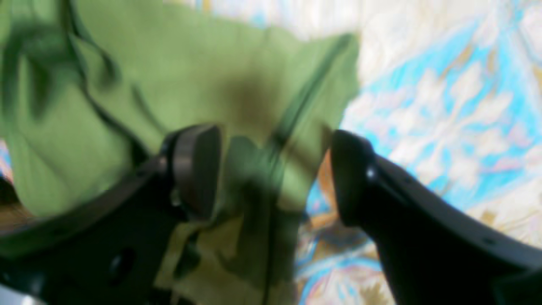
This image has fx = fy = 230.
How far from the camera would you say the table at (444,106) is? Answer: Estimated at 124 mm.
Camera-to-surface at (531,94) range? Answer: Close to 115 mm.
Give an estimate of the distance between the table at (444,106) and the surface at (428,220). Answer: 95 mm
The surface at (312,240) further away than the surface at (428,220)? Answer: Yes
Could you estimate how far the surface at (300,283) is from the camera? Answer: Estimated at 156 mm.
depth of the surface at (382,84) Answer: It's 130 mm away.
